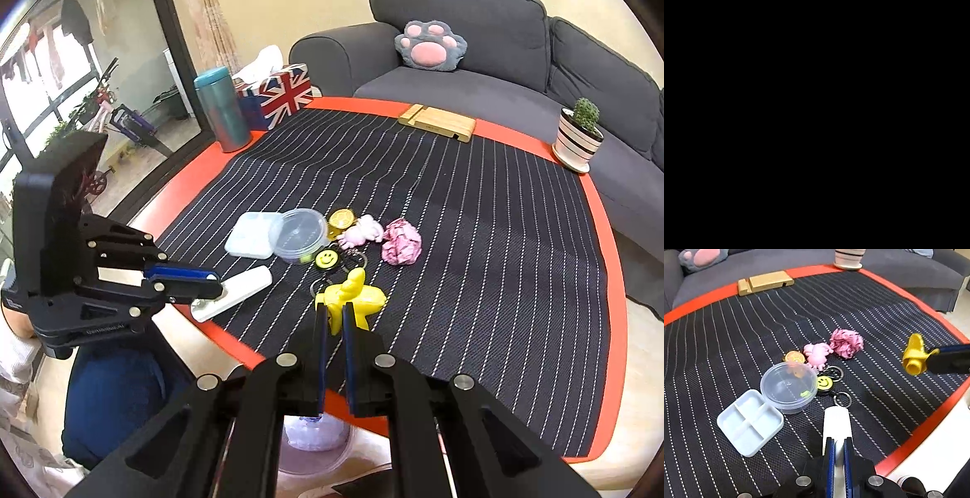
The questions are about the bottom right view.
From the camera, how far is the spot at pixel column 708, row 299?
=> 382 millimeters from the camera.
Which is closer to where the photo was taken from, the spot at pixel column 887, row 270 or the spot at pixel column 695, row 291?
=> Should be the spot at pixel column 695, row 291.
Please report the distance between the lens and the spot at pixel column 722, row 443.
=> The camera is 171 millimeters from the spot at pixel column 722, row 443.
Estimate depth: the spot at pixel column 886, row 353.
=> Its depth is about 266 millimeters.
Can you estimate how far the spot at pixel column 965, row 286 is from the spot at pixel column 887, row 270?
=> They're about 2872 millimeters apart.
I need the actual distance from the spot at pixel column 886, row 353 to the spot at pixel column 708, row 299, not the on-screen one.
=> Estimated: 412 millimeters.
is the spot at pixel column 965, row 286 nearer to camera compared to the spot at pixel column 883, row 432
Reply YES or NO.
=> NO
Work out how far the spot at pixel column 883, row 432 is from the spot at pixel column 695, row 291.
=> They're about 698 millimeters apart.
